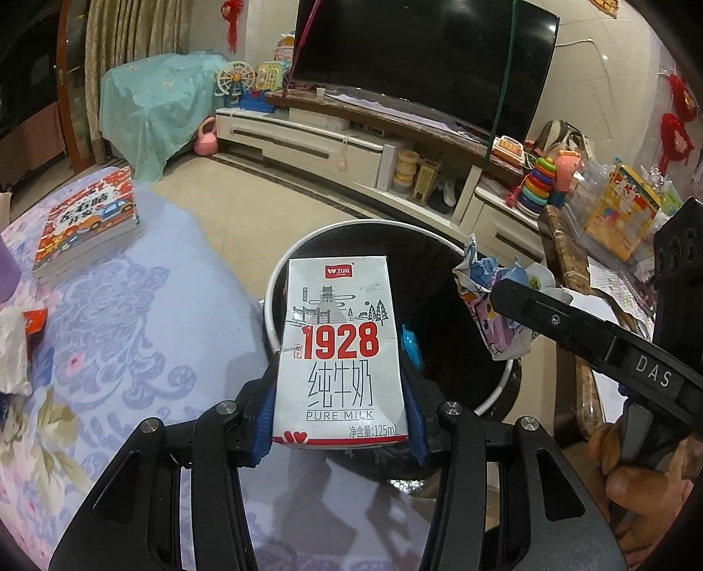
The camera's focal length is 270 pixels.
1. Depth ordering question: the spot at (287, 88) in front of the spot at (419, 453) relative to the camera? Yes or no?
No.
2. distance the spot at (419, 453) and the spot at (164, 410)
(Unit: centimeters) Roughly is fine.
16
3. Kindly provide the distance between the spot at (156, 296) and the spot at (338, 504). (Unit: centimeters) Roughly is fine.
21
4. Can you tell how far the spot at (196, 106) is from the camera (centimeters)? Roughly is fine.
122
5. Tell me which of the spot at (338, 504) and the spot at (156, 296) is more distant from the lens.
spot at (156, 296)
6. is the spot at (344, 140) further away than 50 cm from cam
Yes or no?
Yes.
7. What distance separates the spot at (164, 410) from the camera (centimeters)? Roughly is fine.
14
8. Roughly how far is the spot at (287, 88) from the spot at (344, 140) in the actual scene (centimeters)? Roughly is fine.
45
